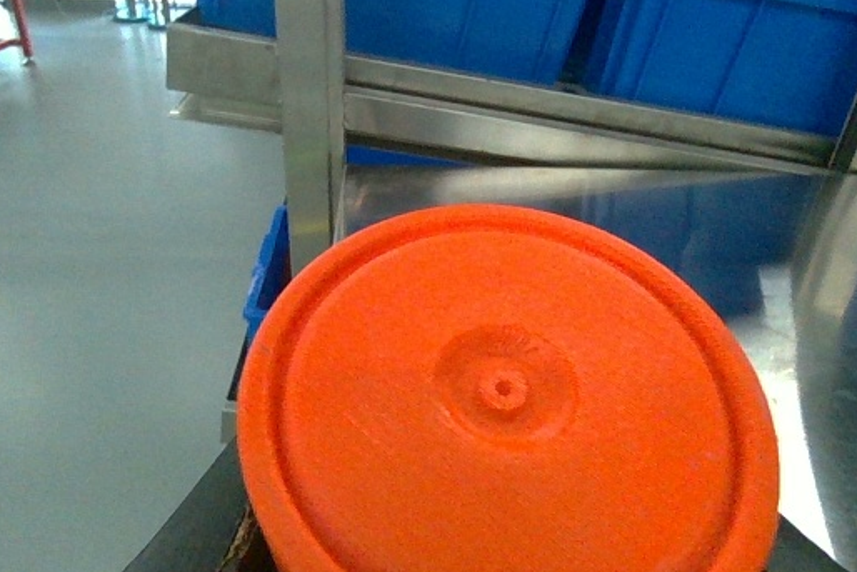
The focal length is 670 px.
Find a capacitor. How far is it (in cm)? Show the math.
Pixel: (507, 417)
Edges: (239, 427), (772, 427)
Apparent size = 772 − 239 = 533 px
Real size ≈ 5.2 cm
Depth = focal length × real size ÷ apparent size = 670 × 5.2 ÷ 533 = 6.5 cm
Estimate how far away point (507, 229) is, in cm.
7.2
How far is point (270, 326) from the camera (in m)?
0.068
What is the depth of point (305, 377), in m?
0.066
